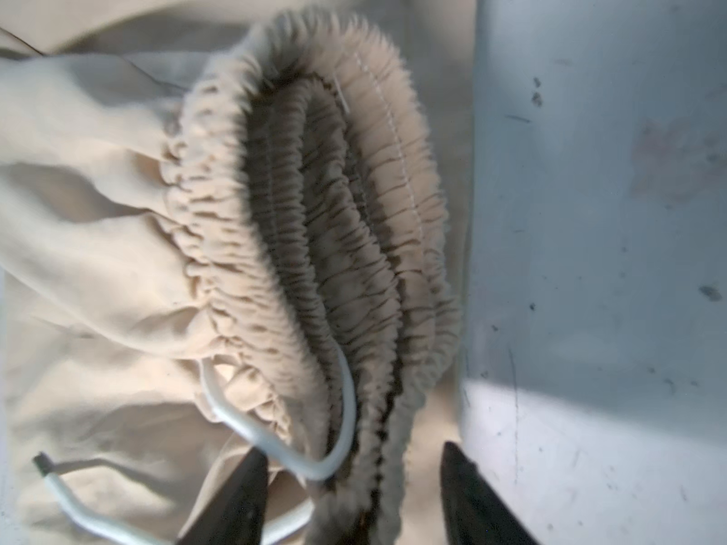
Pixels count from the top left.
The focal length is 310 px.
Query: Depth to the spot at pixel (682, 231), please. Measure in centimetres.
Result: 10.0
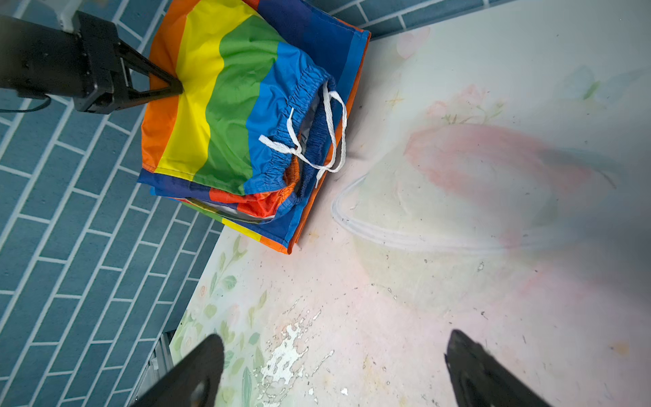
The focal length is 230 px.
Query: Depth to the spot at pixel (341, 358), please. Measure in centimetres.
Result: 26.1
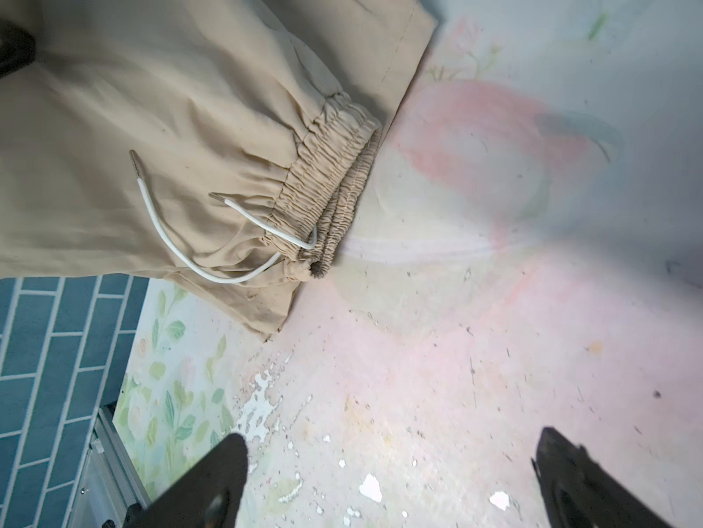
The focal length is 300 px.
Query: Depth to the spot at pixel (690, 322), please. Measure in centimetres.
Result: 13.1
